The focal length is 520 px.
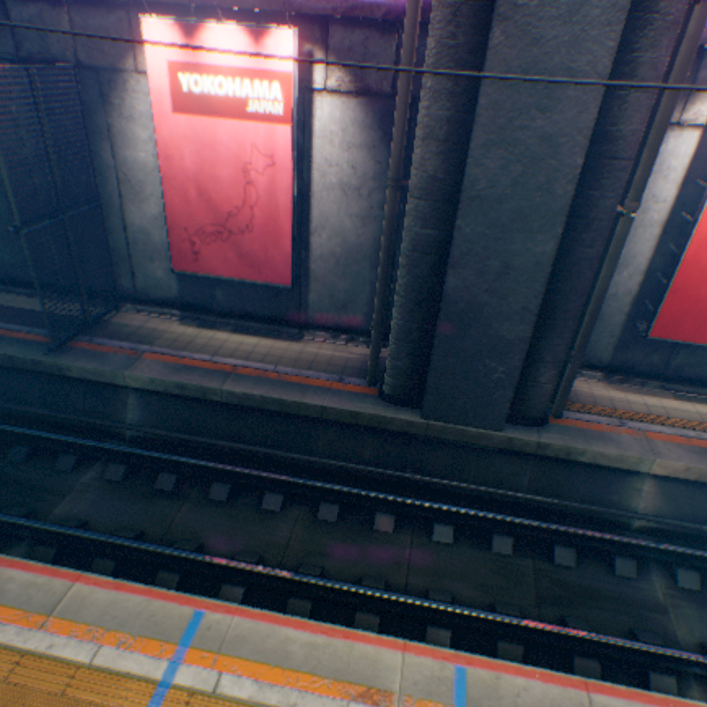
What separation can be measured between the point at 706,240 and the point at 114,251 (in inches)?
470

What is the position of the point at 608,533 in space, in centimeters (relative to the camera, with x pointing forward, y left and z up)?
(881, -445, -318)

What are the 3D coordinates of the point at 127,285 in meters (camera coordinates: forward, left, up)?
(12.64, 5.37, 1.52)

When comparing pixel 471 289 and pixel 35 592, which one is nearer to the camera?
pixel 35 592

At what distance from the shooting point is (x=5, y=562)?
6147 millimetres

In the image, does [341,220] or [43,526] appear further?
[341,220]

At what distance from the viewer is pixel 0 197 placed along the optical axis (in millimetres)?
12201

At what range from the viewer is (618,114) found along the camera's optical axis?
7.42 meters

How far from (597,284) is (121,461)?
8941mm

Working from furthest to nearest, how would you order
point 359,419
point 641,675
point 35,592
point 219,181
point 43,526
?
point 219,181, point 359,419, point 43,526, point 641,675, point 35,592

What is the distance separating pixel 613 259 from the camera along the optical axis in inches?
337

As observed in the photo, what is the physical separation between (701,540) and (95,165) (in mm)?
13938

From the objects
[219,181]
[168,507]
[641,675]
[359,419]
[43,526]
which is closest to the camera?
[641,675]

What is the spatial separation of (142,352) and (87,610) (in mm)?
6280

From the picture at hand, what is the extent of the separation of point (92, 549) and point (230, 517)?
219 cm

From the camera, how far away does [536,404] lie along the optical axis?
31.3ft

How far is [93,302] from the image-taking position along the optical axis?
42.1 feet

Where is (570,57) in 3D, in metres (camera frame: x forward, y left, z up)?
(6.93, -2.65, 3.54)

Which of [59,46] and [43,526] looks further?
[59,46]

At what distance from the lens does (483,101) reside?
729cm

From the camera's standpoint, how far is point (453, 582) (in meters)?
7.82

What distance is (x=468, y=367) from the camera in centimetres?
899

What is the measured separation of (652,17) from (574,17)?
104 cm
